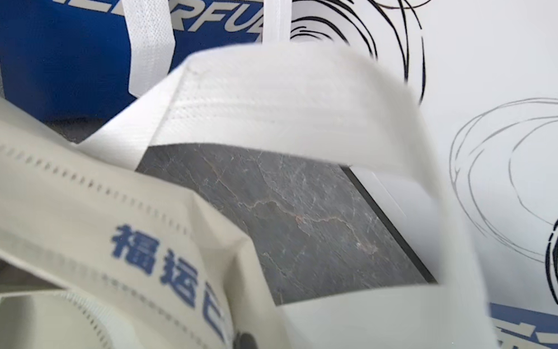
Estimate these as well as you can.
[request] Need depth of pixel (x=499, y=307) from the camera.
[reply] about 36.6 centimetres
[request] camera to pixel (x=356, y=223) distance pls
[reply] about 52.6 centimetres
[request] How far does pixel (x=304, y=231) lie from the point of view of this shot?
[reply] about 46.9 centimetres
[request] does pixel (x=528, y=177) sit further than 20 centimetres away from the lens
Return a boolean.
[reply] true
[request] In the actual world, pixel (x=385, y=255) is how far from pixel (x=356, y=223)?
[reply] about 5.5 centimetres
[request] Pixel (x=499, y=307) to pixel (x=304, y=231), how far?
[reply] about 19.6 centimetres
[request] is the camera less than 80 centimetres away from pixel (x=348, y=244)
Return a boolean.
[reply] true
